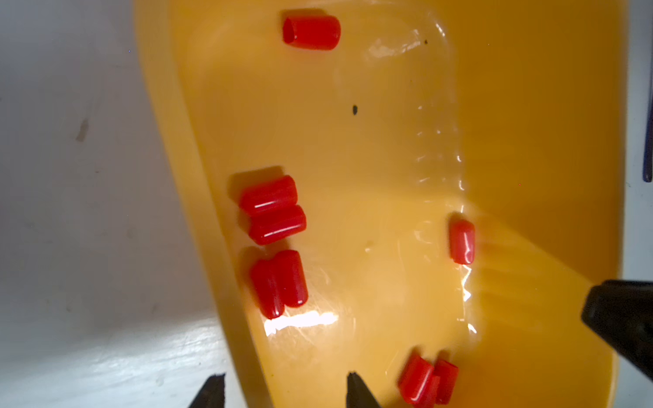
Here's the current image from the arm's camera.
<question>Which of the surface at (456, 166) and the storage box at pixel (529, 99) is the camera farther from?</question>
<answer>The surface at (456, 166)</answer>
<question>The surface at (14, 165) to the storage box at pixel (529, 99), how far (millimetres)?</question>
<answer>201 millimeters</answer>
<question>Along the viewing direction, how far away is the surface at (14, 165) (millimetres)?</question>
<answer>81 millimeters</answer>
<question>What distance separates the surface at (64, 288) from the camera (millimetres)?</question>
<answer>90 millimeters</answer>
